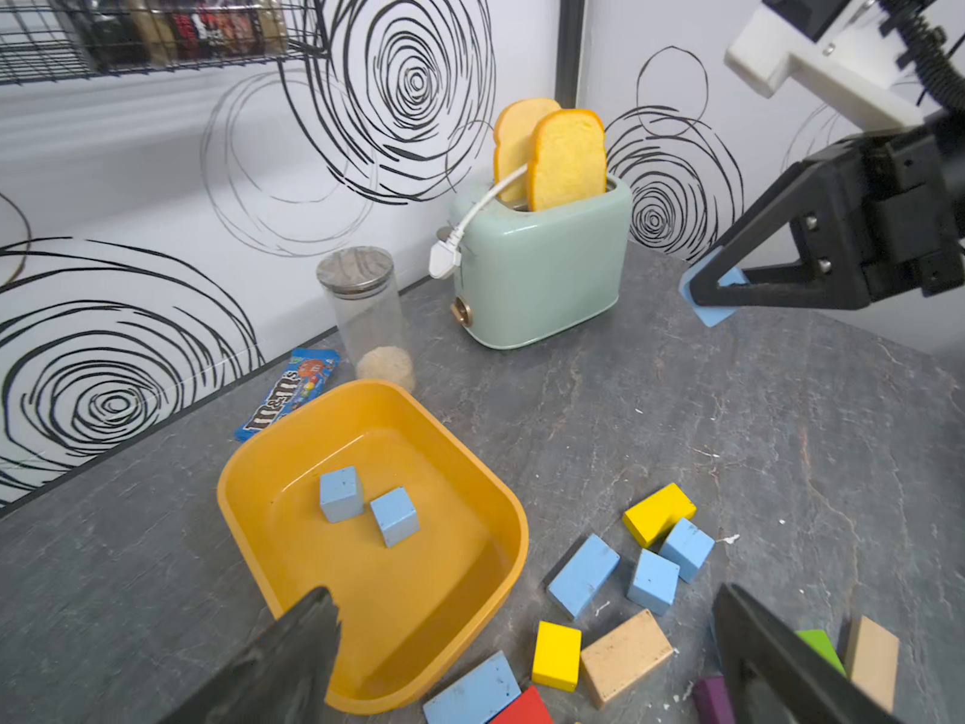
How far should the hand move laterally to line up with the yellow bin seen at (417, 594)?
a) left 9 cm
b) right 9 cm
a) left 9 cm
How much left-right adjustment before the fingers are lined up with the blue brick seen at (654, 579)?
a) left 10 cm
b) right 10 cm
b) right 10 cm
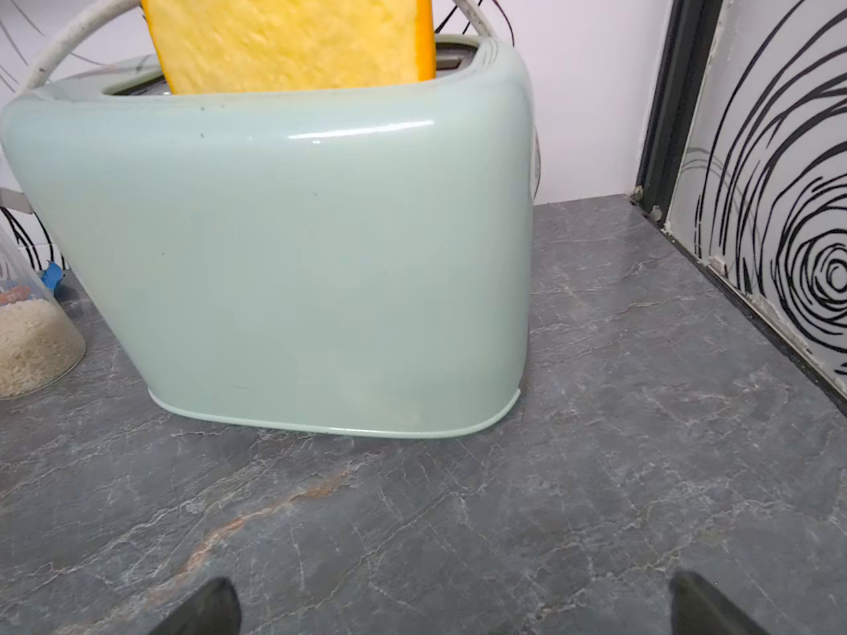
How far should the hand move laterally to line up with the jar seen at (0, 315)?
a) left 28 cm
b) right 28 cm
a) left 28 cm
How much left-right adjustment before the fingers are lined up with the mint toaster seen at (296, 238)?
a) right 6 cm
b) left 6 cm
b) left 6 cm
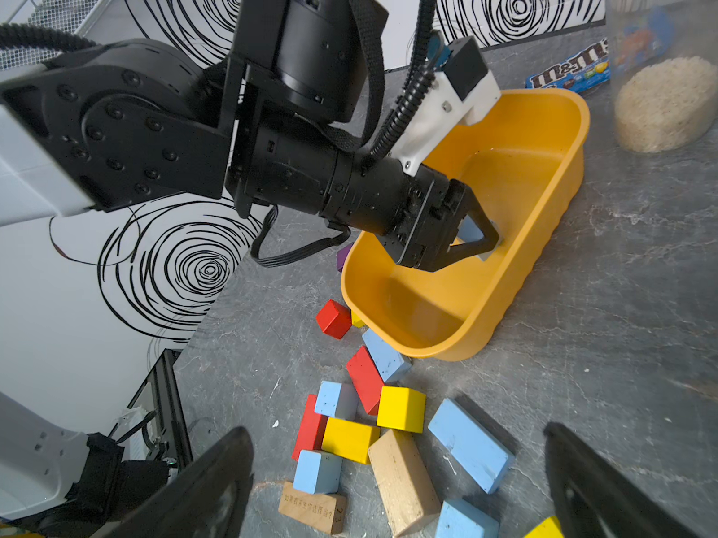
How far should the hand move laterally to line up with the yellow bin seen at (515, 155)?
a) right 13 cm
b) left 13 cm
a) right 13 cm
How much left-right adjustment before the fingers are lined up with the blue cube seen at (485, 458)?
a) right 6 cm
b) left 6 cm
a) right 6 cm
